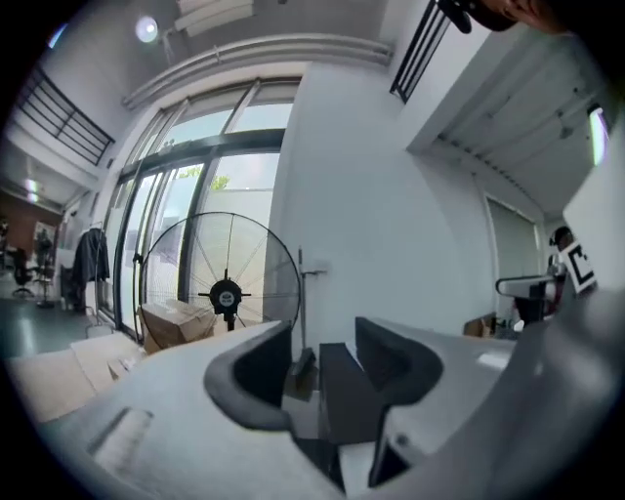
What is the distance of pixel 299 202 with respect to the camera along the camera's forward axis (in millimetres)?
1007

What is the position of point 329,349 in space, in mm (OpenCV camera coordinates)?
(50, 446, 576)

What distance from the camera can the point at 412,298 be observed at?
3.134ft

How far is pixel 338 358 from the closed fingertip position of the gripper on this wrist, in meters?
0.551

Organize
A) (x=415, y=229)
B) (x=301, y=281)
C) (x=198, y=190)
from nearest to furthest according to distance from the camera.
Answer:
(x=301, y=281) → (x=415, y=229) → (x=198, y=190)

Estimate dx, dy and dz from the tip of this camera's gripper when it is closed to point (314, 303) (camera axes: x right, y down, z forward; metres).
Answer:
(-0.029, 0.300, 0.803)

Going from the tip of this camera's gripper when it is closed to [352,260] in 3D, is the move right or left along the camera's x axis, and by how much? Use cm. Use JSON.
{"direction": "right", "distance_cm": 21.9}

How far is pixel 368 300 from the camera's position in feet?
3.069

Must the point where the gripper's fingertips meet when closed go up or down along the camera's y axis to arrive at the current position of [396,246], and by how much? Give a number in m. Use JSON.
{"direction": "up", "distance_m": 0.065}

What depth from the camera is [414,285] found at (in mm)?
971

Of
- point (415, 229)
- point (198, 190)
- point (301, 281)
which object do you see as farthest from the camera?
point (198, 190)

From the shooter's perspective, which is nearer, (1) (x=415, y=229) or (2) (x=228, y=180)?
(1) (x=415, y=229)

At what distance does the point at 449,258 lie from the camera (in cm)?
103.1

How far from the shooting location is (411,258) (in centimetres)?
100.2

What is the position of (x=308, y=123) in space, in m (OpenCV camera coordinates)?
(-0.094, -1.166, 1.134)

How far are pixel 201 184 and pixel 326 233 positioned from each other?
1459 millimetres

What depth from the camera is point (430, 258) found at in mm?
1015

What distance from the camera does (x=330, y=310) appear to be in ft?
2.991

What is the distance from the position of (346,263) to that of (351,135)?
115.4 cm

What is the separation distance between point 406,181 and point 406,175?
6.7 centimetres

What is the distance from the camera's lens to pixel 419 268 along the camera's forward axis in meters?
0.995

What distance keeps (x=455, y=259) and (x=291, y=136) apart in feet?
5.960

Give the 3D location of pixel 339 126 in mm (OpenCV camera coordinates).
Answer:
(199, -1148, 1150)

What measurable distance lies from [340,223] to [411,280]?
681 millimetres

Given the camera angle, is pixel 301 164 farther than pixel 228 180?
No

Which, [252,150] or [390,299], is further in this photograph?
[252,150]

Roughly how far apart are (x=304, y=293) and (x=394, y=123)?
192.3 cm
